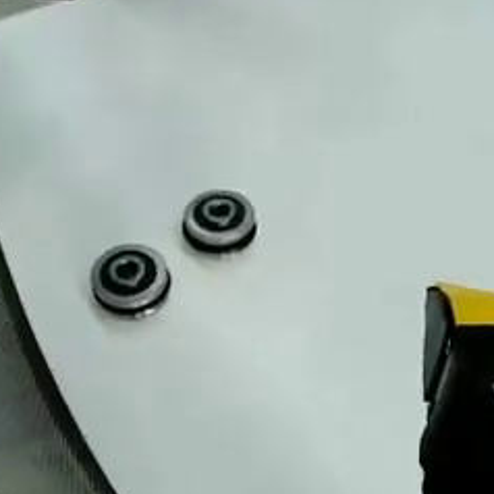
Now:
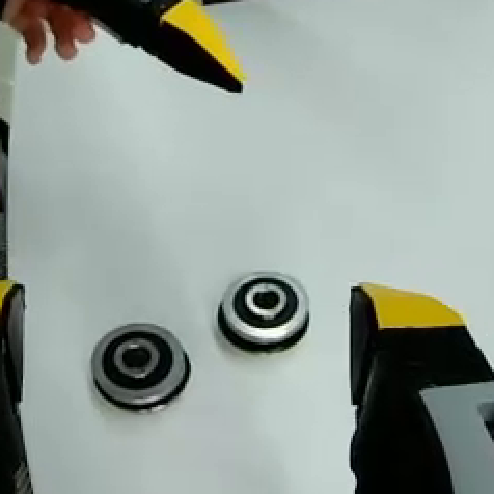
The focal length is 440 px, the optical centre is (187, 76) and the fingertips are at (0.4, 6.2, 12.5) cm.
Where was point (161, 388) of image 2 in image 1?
[150, 292]
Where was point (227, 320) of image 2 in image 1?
[190, 230]
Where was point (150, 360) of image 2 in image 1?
[138, 271]
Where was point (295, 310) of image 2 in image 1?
[244, 217]
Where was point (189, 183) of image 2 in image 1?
[136, 129]
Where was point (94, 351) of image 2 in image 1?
[91, 271]
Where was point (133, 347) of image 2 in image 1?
[124, 263]
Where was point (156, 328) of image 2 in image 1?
[139, 246]
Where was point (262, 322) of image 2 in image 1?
[218, 228]
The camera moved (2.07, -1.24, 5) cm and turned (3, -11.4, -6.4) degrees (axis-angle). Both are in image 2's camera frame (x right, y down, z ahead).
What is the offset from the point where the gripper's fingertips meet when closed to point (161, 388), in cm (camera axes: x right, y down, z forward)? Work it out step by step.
Same point in image 1: (150, 292)
Lens distortion: too large to triangulate
Estimated depth: about 14.9 cm
Right of the camera: about -1.1 cm
Down from the camera: about 12.9 cm
From the fingertips = (right, down, depth) - fingertips = (-1.1, 12.9, 14.9) - (0.4, 6.2, 12.5) = (-1.5, 6.7, 2.4) cm
Between the fingers? no
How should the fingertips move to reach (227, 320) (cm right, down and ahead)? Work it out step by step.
Same point in image 1: (190, 230)
Lens distortion: too large to triangulate
Estimated depth: about 18.2 cm
Right of the camera: about 1.8 cm
Down from the camera: about 11.4 cm
From the fingertips = (right, down, depth) - fingertips = (1.8, 11.4, 18.2) - (0.4, 6.2, 12.5) = (1.4, 5.2, 5.7) cm
Between the fingers? no
